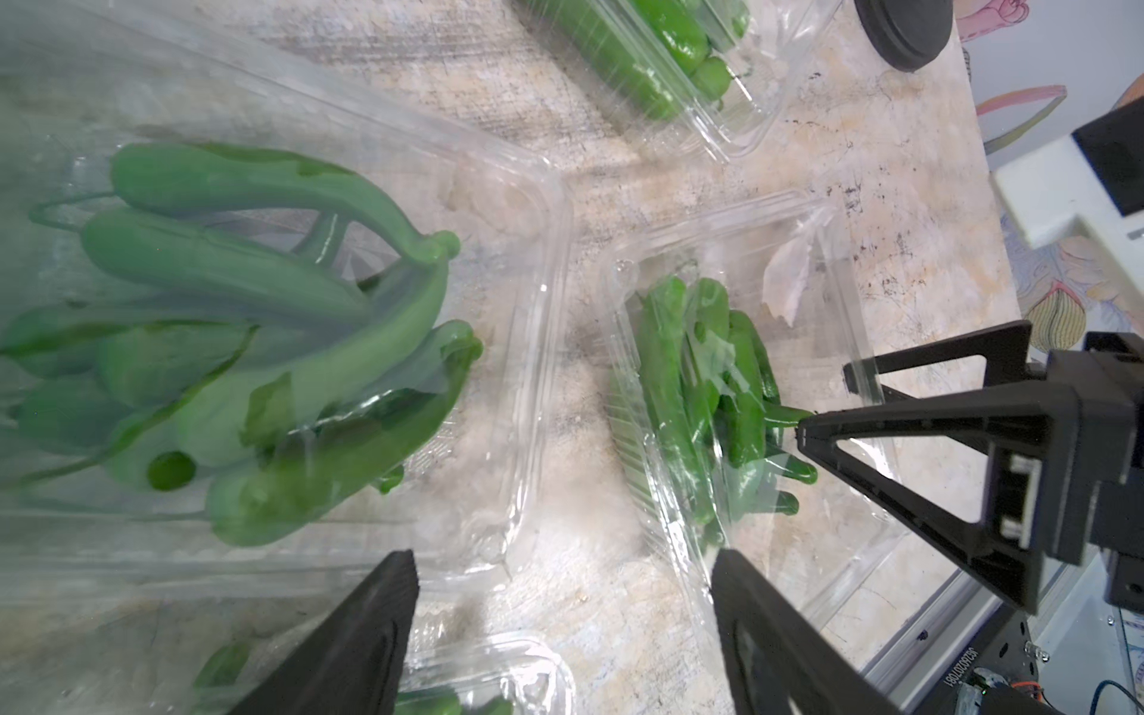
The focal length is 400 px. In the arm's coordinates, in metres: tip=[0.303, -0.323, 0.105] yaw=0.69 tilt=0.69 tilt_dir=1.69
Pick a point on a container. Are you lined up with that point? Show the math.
Container: at (117, 72)
Spot straight below the gripper: (482, 489)
Gap right in the image ~ -0.130 m
Gap up in the image ~ 0.145 m
Image right, in the arm's axes = (cos(yaw), sin(yaw)) = (cos(0.69), sin(0.69)) = (0.771, 0.637)
Image up, in the arm's axes = (-sin(yaw), cos(yaw)) = (-0.637, 0.771)
Move = gap right * image right + gap up * image up = -0.130 * (0.771, 0.637) + 0.145 * (-0.637, 0.771) = (-0.193, 0.029) m
Goal = tip + move = (0.303, -0.323) + (-0.193, 0.029) = (0.110, -0.294) m
Length of the move = sqrt((-0.193)**2 + 0.029**2) = 0.195 m
Lined up (within 0.02 m)? 0.195 >= 0.02, so no
